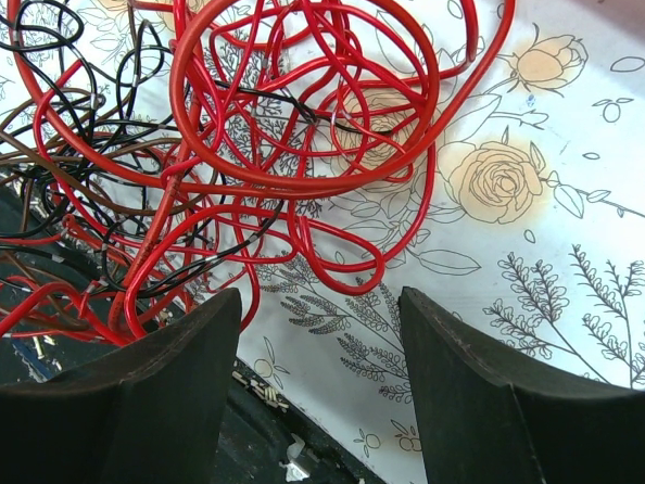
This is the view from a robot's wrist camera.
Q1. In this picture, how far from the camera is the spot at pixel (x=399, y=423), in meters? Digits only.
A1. 0.16

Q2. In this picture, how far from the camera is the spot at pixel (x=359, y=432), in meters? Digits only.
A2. 0.16

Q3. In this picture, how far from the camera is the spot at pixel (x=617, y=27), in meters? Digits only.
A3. 0.12

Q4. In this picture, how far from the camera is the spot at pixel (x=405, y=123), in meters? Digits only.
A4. 0.14

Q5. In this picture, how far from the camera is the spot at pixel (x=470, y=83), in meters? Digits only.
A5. 0.13

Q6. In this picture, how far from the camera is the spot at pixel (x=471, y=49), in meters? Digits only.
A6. 0.14

